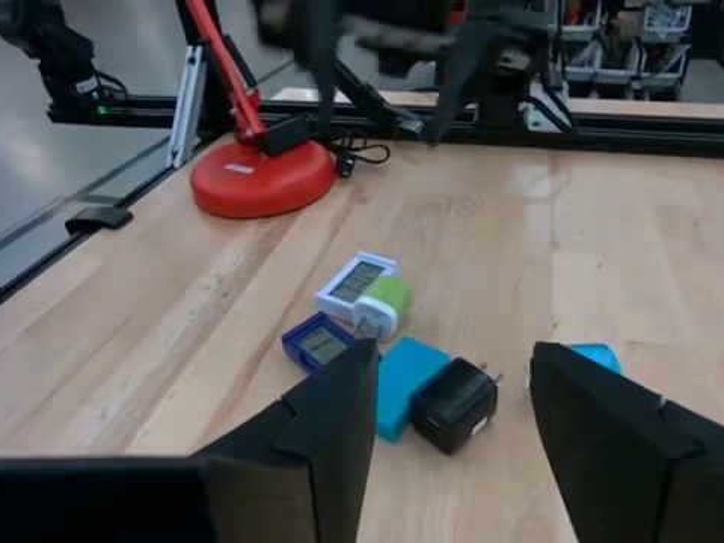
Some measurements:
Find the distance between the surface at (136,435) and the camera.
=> 29.0 centimeters.
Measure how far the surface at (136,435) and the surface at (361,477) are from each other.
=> 24.6 centimeters.
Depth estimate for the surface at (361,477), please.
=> 8.8 centimeters.
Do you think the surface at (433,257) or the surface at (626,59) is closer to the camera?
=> The surface at (433,257).
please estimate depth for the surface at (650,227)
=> 41.1 centimeters.
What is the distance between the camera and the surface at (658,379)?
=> 28.2 centimeters.
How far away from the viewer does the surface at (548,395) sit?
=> 9.1 centimeters.
